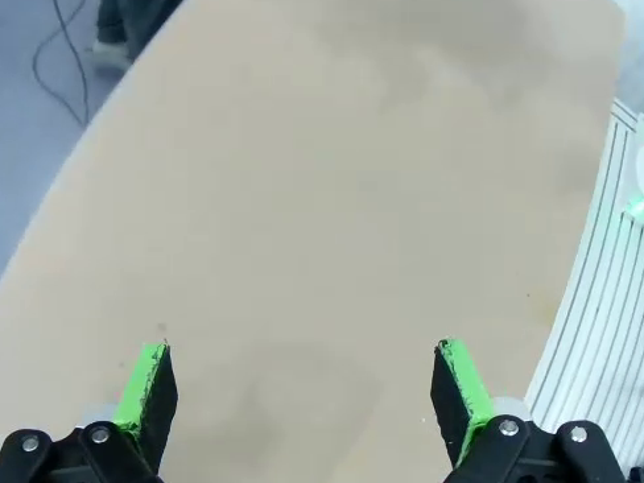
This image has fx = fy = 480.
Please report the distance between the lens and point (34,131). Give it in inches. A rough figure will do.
52 in from the camera.

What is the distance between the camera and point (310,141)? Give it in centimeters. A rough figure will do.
It's roughly 54 cm from the lens.

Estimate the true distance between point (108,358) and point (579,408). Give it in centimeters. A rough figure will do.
About 74 cm apart.

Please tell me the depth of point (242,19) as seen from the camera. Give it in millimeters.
Roughly 564 mm from the viewpoint.

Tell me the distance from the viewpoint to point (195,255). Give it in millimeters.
Depth: 492 mm.

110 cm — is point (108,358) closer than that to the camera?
Yes

